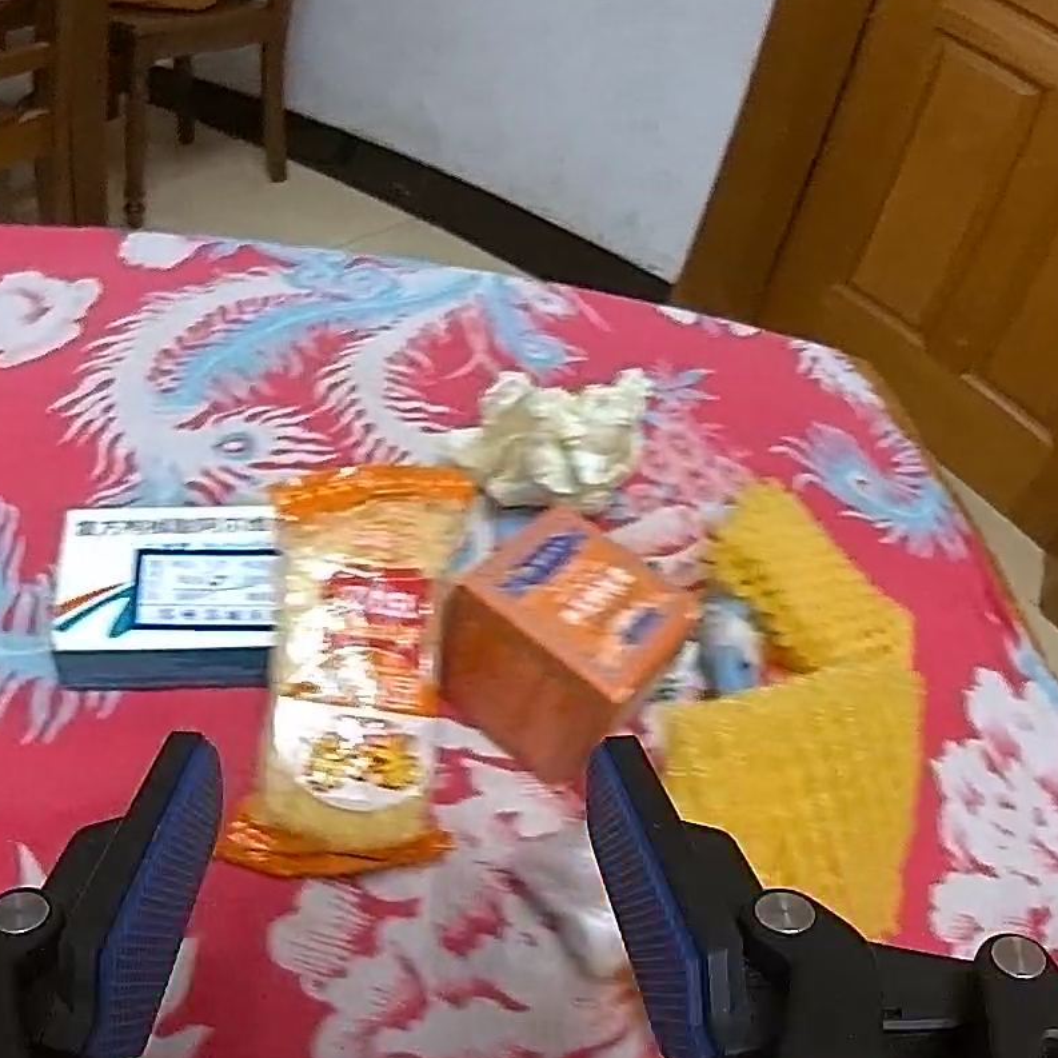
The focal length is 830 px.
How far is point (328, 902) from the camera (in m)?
0.177
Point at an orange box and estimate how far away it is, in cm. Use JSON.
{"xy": [559, 634], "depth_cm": 18.6}
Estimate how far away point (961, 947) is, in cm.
18.2
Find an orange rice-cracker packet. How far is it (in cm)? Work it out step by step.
Position in the image: (374, 537)
Edge pixels: (332, 874), (360, 467)
Span in the image = √((360 - 332)² + (874 - 467)²) = 408 px
True span ≈ 10.0 cm
Depth = focal length · true span / span in the image = 830 · 10.0 / 408 = 20.3 cm
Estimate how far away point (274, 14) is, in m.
1.416
